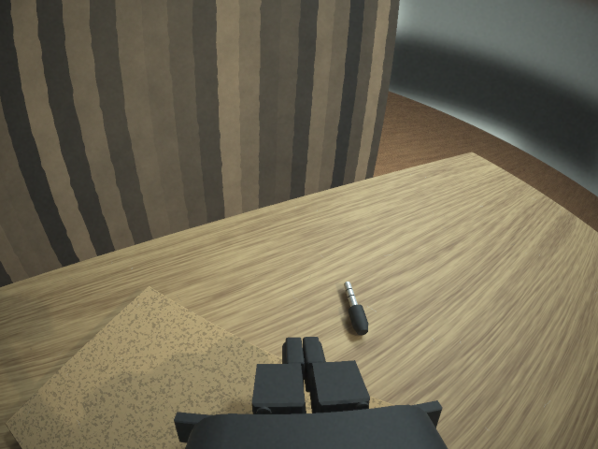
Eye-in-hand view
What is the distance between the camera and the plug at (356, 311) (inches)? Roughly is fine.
10 inches
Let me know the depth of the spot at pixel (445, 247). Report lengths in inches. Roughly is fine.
13 inches
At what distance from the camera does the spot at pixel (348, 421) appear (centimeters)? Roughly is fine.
8 centimeters
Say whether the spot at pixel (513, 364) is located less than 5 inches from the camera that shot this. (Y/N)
N
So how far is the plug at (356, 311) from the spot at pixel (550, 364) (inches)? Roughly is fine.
8 inches
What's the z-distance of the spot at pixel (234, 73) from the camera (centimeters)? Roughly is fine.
54 centimeters
